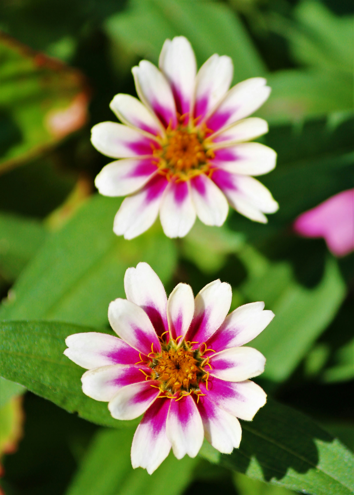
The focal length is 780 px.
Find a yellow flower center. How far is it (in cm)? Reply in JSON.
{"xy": [183, 155], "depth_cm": 21.8}
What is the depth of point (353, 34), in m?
0.292
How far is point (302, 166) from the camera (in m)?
0.235
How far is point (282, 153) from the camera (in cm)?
23.5
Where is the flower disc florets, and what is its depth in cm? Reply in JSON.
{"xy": [178, 368], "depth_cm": 18.9}
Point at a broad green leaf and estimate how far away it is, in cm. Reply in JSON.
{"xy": [289, 310], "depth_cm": 23.9}
